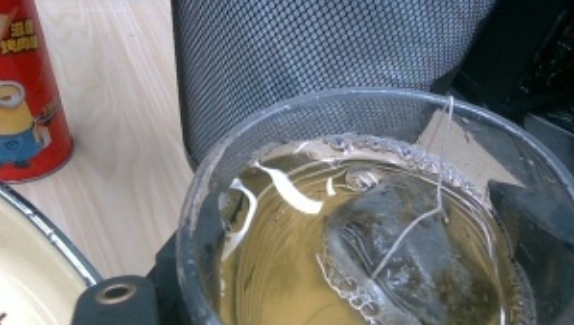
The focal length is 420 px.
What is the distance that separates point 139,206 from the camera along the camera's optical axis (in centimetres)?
30.9

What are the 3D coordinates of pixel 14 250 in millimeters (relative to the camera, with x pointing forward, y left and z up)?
(143, 88, -29)

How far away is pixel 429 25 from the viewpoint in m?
0.213

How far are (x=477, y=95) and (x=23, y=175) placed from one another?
5.592ft

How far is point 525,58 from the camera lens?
1.479 m

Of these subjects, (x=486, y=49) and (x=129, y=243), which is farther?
(x=486, y=49)

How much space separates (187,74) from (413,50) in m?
0.155

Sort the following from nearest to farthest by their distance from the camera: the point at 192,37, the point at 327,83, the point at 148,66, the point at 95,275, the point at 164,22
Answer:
the point at 95,275, the point at 327,83, the point at 192,37, the point at 148,66, the point at 164,22

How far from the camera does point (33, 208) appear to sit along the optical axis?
0.139m

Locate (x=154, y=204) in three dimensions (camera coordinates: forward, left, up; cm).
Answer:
(31.2, 9.5, -3.1)

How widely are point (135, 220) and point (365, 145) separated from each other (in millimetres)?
212

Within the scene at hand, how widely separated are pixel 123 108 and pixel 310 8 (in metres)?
0.237

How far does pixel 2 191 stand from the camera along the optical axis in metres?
0.142

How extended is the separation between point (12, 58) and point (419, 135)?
23.8 centimetres

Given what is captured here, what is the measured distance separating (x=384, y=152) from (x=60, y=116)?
258 mm

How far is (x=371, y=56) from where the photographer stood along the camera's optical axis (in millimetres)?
222

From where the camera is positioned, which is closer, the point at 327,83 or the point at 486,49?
the point at 327,83

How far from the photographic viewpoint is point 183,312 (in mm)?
73

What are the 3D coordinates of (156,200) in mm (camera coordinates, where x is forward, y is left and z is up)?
(315, 94, -28)

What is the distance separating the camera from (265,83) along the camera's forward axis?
0.250 metres

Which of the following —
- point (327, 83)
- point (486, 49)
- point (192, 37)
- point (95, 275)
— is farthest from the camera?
point (486, 49)

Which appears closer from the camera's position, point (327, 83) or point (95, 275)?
point (95, 275)

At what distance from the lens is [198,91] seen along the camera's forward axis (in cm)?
29.5
